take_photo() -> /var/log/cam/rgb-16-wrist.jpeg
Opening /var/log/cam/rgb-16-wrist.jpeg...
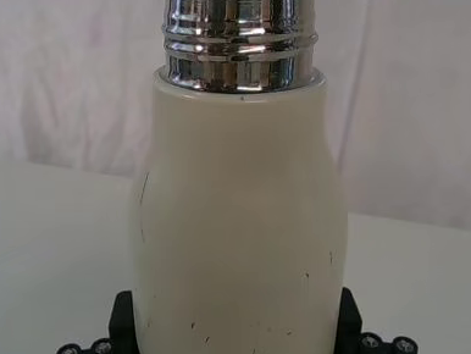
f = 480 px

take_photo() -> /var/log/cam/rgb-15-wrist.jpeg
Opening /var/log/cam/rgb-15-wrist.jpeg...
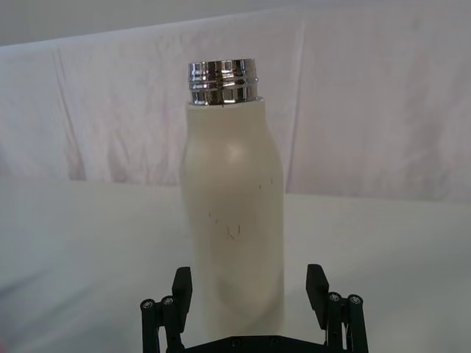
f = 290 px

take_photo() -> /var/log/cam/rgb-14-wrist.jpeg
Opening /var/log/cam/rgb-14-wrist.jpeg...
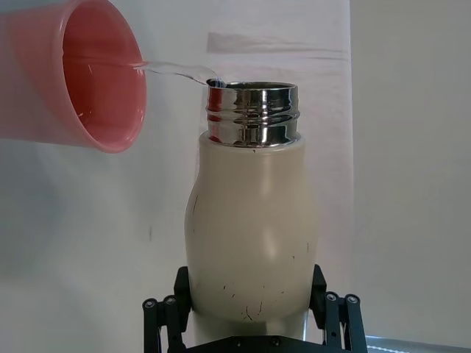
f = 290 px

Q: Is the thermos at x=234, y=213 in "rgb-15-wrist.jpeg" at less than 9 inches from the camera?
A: yes
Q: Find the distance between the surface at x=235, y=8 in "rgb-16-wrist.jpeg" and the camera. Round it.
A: approx. 4 inches
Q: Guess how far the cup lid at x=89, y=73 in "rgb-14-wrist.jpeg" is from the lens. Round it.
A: approx. 6 inches
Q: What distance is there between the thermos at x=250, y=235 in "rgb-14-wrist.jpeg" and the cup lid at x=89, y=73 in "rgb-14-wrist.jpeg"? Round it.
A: approx. 5 inches
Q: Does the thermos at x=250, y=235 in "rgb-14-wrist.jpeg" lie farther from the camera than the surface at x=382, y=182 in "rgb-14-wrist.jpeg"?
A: no
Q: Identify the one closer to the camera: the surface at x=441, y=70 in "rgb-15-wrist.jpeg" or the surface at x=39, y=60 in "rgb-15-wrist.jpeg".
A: the surface at x=441, y=70 in "rgb-15-wrist.jpeg"
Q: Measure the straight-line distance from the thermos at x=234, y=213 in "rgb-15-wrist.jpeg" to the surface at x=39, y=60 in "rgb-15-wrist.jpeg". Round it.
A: approx. 29 inches
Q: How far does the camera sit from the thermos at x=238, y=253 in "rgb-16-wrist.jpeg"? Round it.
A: approx. 5 inches
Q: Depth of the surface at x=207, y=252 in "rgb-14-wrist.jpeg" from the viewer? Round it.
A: approx. 5 inches
